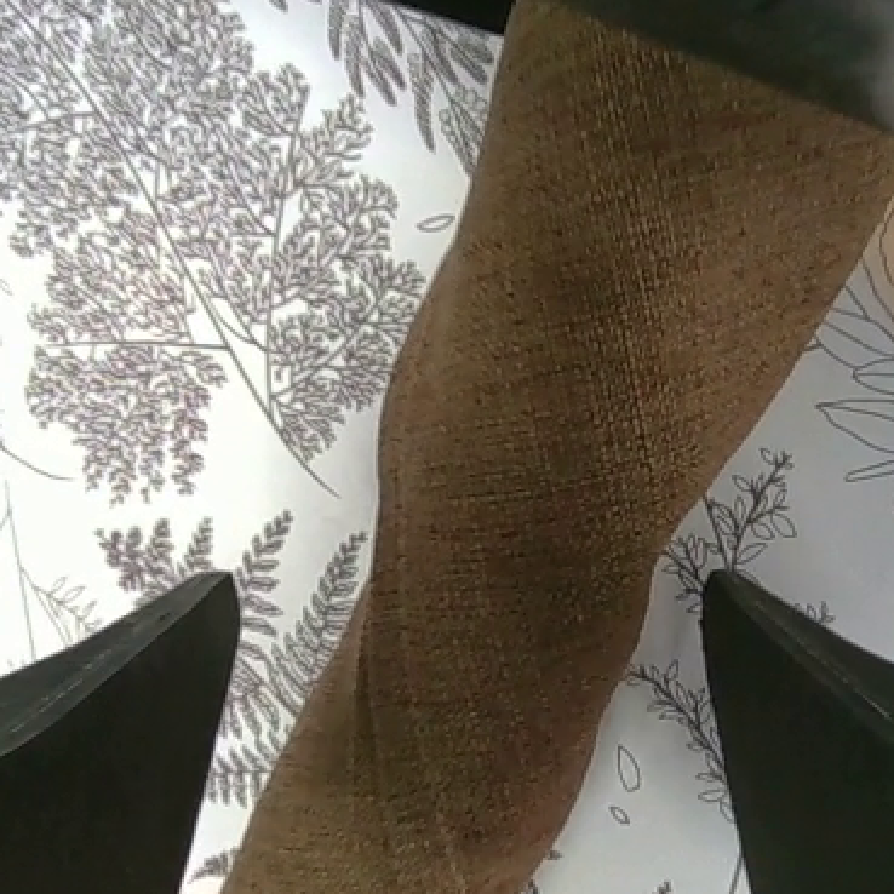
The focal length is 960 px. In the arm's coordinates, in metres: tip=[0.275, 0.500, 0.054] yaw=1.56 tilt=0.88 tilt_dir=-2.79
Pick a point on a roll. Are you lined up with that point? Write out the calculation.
Roll: at (548, 461)
Spot straight below the gripper: (466, 593)
Error right in the picture ≈ 0.016 m
Error up in the picture ≈ 0.021 m
Picture right, in the arm's axes = (cos(yaw), sin(yaw)) = (cos(1.56), sin(1.56)) = (0.011, 1.000)
Picture up, in the arm's axes = (-sin(yaw), cos(yaw)) = (-1.000, 0.011)
Move = error right · picture right + error up · picture up = 0.016 · (0.011, 1.000) + 0.021 · (-1.000, 0.011) = (-0.021, 0.016) m
New position = tip + move = (0.275, 0.500) + (-0.021, 0.016) = (0.254, 0.516) m
Distance to move = √((-0.021)² + 0.016²) = 0.026 m
Lined up (within 0.02 m)? 0.026 ≥ 0.02, so no
